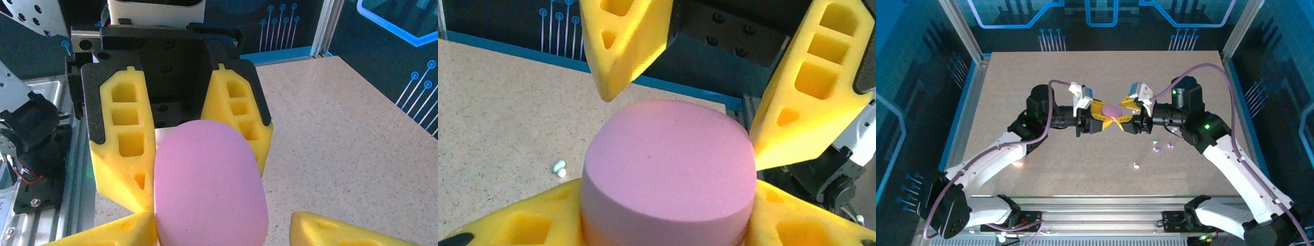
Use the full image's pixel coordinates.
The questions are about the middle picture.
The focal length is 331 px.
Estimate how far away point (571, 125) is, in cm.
56.1
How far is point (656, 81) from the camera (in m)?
0.753
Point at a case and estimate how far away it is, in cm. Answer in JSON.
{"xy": [669, 174], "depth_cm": 6.6}
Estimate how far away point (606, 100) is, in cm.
10.9
